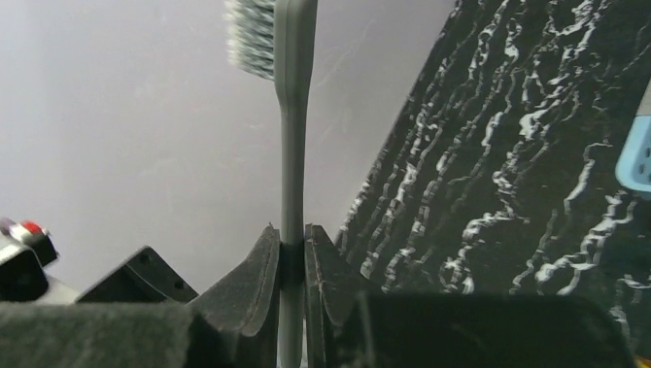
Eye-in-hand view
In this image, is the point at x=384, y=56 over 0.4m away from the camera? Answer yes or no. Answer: yes
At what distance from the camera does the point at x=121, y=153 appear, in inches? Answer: 23.6in
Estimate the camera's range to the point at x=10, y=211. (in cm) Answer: 54.7cm
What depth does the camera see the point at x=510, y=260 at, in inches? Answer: 18.8in
